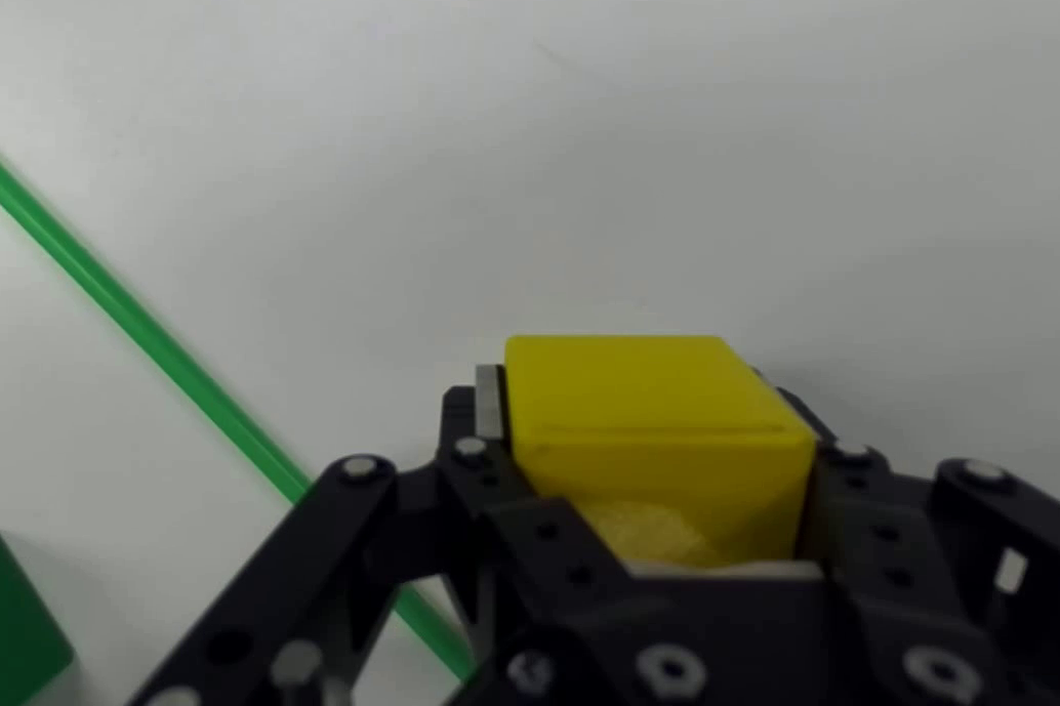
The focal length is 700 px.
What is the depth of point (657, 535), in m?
0.127
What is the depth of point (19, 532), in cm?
22.1
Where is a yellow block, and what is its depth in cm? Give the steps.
Pixel: (659, 435)
Endpoints: (514, 451), (813, 451)
Span in the image = 813 − 514 = 299 px
True span ≈ 5.2 cm
Distance = focal length × true span / span in the image = 700 × 5.2 / 299 = 12.2 cm
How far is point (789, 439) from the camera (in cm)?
12.2
